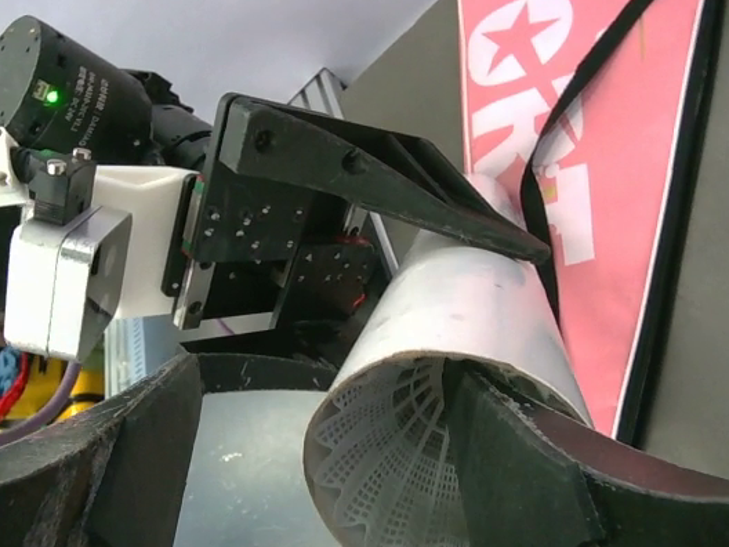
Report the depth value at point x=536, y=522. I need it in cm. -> 8.5 cm
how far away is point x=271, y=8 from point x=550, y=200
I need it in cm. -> 42.0 cm
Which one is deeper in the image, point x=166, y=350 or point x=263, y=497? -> Point x=166, y=350
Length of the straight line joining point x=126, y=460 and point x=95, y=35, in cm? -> 66.9 cm
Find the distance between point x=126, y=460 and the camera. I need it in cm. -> 9.0 cm
